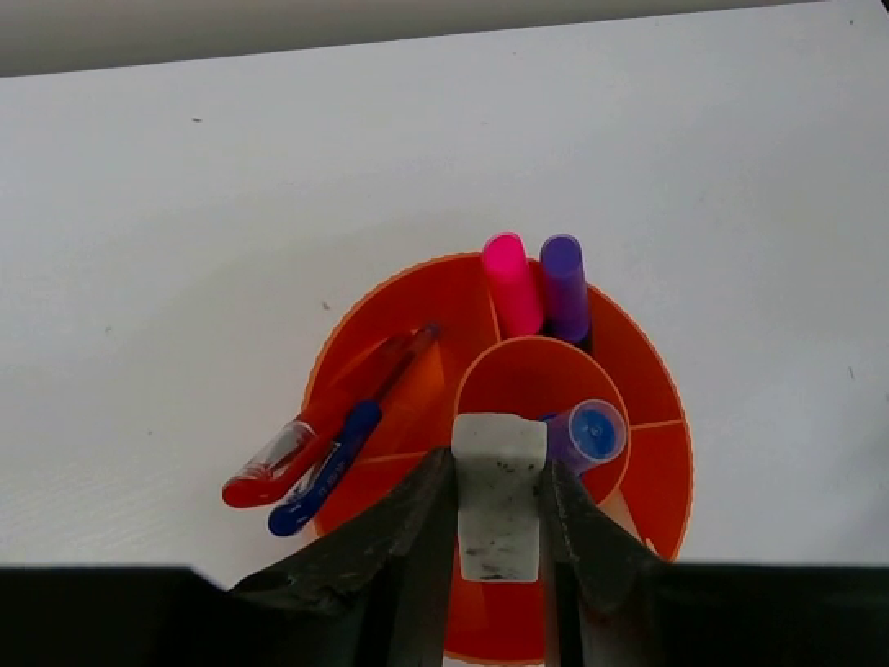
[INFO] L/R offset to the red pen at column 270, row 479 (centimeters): 5.7 to the left
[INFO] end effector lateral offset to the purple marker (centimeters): 2.0 to the right
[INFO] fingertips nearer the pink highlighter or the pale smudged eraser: pale smudged eraser
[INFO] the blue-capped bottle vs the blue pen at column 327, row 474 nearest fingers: blue-capped bottle
